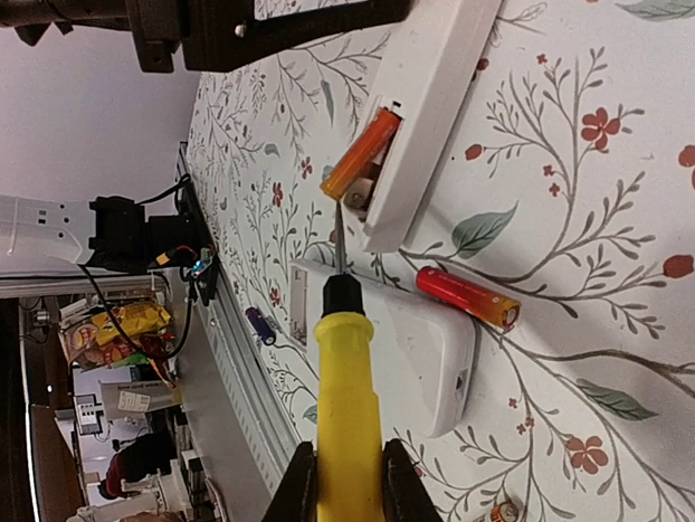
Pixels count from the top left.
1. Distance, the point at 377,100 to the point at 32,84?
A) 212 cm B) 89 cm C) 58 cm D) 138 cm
C) 58 cm
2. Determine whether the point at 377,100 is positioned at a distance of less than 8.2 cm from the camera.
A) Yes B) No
B) No
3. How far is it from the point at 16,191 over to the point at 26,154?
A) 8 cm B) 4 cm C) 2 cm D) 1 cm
A) 8 cm
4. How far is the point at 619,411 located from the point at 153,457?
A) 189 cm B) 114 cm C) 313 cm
C) 313 cm
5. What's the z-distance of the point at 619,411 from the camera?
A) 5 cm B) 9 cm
B) 9 cm
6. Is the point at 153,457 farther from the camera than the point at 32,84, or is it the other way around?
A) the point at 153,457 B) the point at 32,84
A) the point at 153,457
